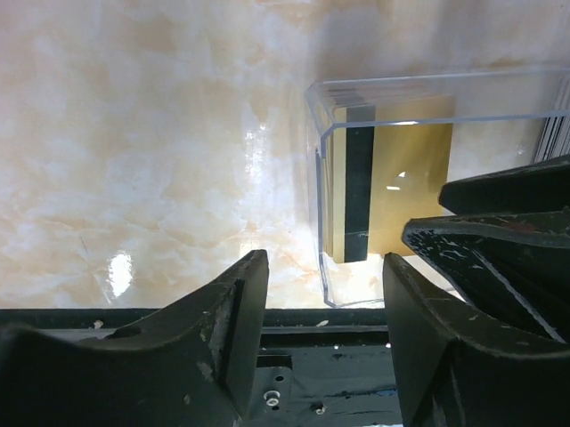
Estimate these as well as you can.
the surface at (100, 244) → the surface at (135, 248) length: 1.9 centimeters
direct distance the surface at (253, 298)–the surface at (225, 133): 10.5 centimeters
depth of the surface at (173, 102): 19.0 centimeters
